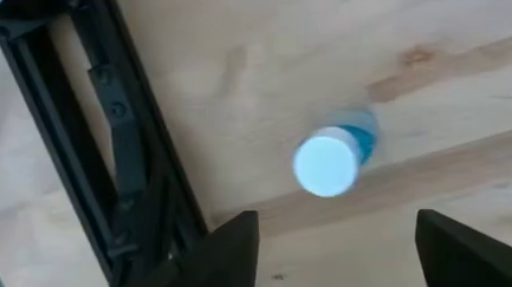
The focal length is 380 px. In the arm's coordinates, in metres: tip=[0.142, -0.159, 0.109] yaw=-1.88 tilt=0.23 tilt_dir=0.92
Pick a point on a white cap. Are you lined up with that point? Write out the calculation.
White cap: pixel (326, 156)
Spot straight below the gripper: (347, 184)
Error right in the picture ≈ -0.008 m
Error up in the picture ≈ 0.010 m
Picture right, in the arm's axes = (cos(yaw), sin(yaw)) = (cos(-1.88), sin(-1.88)) = (-0.304, -0.953)
Picture up, in the arm's axes = (-sin(yaw), cos(yaw)) = (0.953, -0.304)
Move = error right × picture right + error up × picture up = -0.008 × (-0.304, -0.953) + 0.010 × (0.953, -0.304) = (0.012, 0.005) m
Target = tip + move = (0.142, -0.159) + (0.012, 0.005) = (0.154, -0.154) m
Length of the move = √(0.012² + 0.005²) = 0.013 m
Lined up (within 0.02 m)? 0.013 < 0.02, so yes
